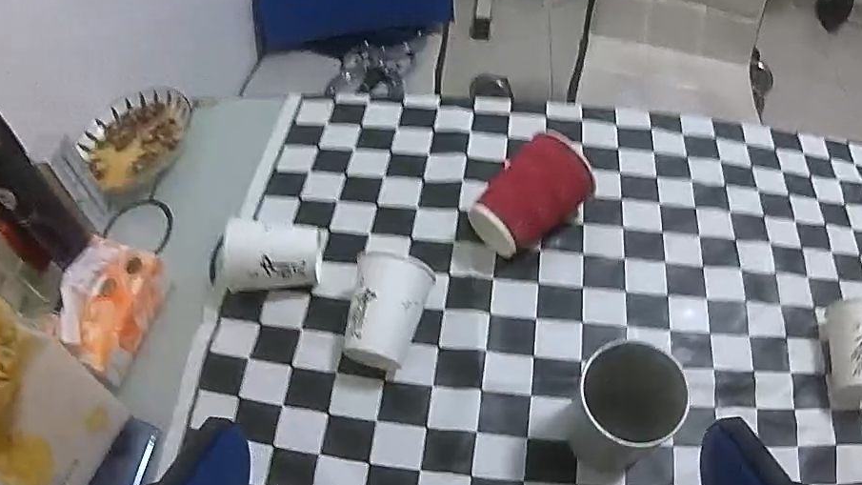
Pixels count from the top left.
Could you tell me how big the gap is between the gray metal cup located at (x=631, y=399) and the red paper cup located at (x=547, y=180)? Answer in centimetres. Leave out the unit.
15
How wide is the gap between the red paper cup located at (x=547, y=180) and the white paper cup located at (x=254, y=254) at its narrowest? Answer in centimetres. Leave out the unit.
14
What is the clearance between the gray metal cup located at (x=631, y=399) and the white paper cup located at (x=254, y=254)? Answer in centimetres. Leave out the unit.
26
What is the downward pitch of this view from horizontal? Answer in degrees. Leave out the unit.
55
